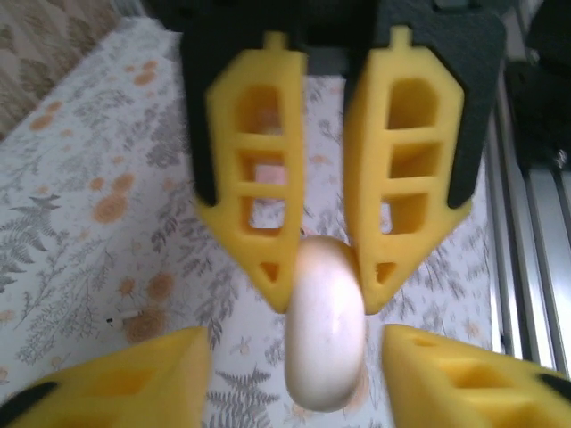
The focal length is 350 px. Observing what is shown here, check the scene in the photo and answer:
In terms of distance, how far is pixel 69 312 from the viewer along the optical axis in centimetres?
35.7

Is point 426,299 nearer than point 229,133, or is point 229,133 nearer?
point 229,133

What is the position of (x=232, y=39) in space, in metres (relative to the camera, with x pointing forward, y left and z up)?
(0.069, 0.011, 0.035)

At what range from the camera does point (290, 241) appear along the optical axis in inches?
3.29

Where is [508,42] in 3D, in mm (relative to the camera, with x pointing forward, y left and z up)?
(514, -329, 257)

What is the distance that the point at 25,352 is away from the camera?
1.111ft

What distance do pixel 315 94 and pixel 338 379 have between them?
18.79 inches

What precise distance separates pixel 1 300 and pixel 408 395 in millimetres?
461

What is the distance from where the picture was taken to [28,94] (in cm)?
59.9

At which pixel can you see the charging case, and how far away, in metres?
(326, 344), 0.080 metres

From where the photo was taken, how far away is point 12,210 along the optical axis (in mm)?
457

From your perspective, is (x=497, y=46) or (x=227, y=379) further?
(x=227, y=379)

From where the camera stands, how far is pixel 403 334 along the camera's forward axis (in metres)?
0.082

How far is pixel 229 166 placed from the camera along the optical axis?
7.7cm

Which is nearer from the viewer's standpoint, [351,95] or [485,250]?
[351,95]

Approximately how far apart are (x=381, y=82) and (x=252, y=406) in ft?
0.941

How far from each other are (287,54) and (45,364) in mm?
390

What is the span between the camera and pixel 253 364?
0.994 ft
